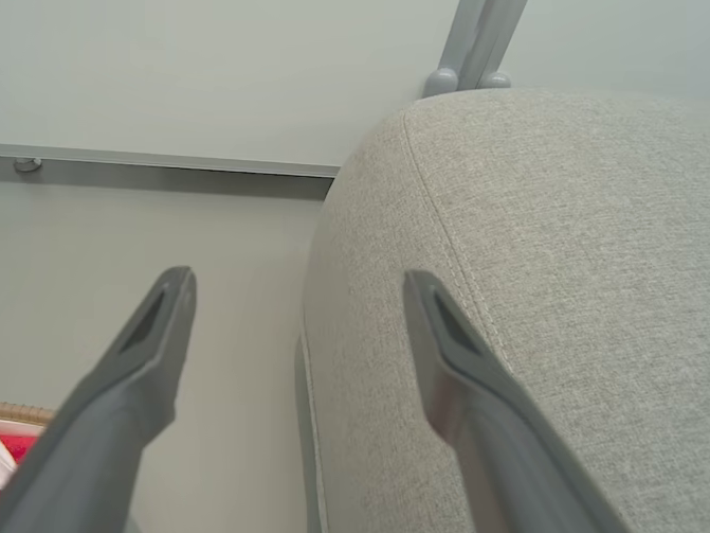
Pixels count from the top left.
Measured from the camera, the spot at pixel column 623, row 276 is 26 cm away.
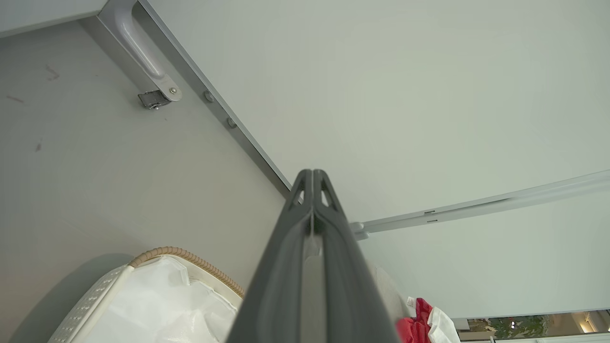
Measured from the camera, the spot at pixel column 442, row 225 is 85 cm away.
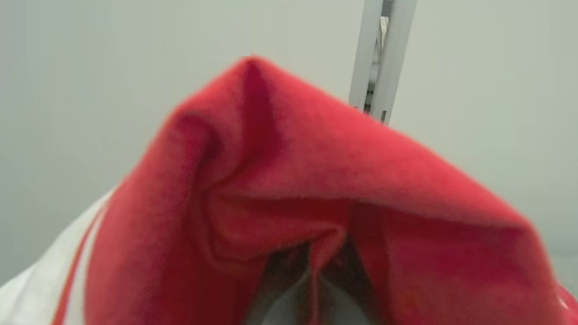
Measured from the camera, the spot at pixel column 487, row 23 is 66 cm away.
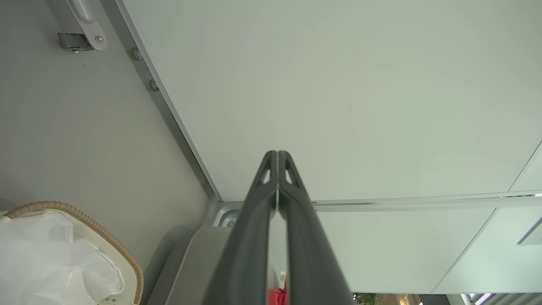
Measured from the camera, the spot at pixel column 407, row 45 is 48 cm away.
